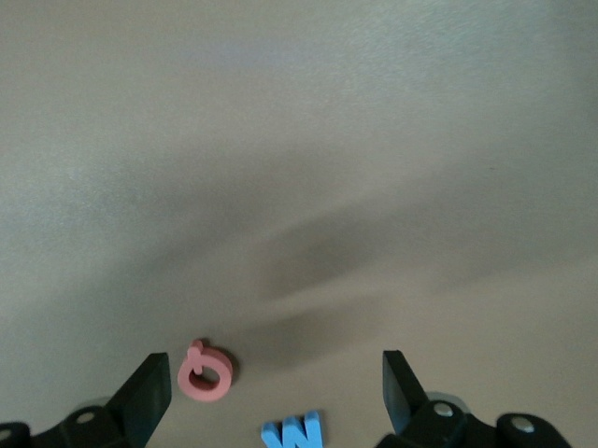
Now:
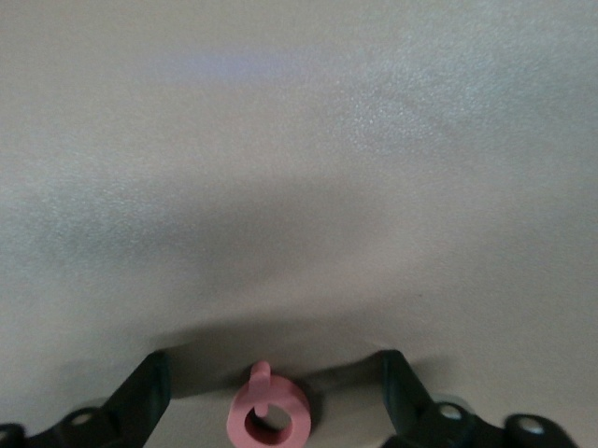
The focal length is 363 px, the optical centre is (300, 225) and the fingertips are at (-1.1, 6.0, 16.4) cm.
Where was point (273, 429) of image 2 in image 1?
[210, 381]
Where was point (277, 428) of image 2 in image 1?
[213, 381]
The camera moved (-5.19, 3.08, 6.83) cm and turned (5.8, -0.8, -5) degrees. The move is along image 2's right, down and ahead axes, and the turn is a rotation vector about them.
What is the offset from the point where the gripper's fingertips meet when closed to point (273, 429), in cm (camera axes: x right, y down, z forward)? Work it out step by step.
In image 1: (210, 381)
Lens distortion: small
Corrected for the turn = (210, 381) rotated by (-5.8, 0.8, 5) degrees = (196, 417)
Shift in x = 196 - 273 = -77 px
Pixels from centre = 196 - 300 = -104 px
Depth = (focal length * move right - pixels from centre * move ahead) / shift = (363 * (-5.19) - (-104) * 6.83) / (-77) = (-1883.97 - (-710.32)) / (-77) = -1173.65 / (-77) = 15.2 cm
Right of the camera = (x - centre x) * depth / focal length = (273 - 300) * 15.2 / 363 = -1.1 cm
Down from the camera = (y - centre y) * depth / focal length = (429 - 225) * 15.2 / 363 = 8.5 cm
From the fingertips = (right, down, depth) - fingertips = (-1.1, 8.5, 15.2) - (-1.1, 6.0, 16.4) = (0.0, 2.5, -1.2) cm
If I closed now, would that point be between the fingertips? no
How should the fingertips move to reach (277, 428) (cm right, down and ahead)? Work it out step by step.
In image 1: (213, 381)
Lens distortion: small
Corrected for the turn = (213, 381) rotated by (-5.8, 0.8, 5) degrees = (199, 417)
Shift in x = 199 - 277 = -78 px
Pixels from centre = 199 - 300 = -101 px
Depth = (focal length * move right - pixels from centre * move ahead) / shift = (363 * (-5.19) - (-101) * 6.83) / (-78) = (-1883.97 - (-689.83)) / (-78) = -1194.14 / (-78) = 15.3 cm
Right of the camera = (x - centre x) * depth / focal length = (277 - 300) * 15.3 / 363 = -1.0 cm
Down from the camera = (y - centre y) * depth / focal length = (428 - 225) * 15.3 / 363 = 8.6 cm
From the fingertips = (right, down, depth) - fingertips = (-1.0, 8.6, 15.3) - (-1.1, 6.0, 16.4) = (0.1, 2.6, -1.1) cm
If I closed now, would that point be between the fingertips? no
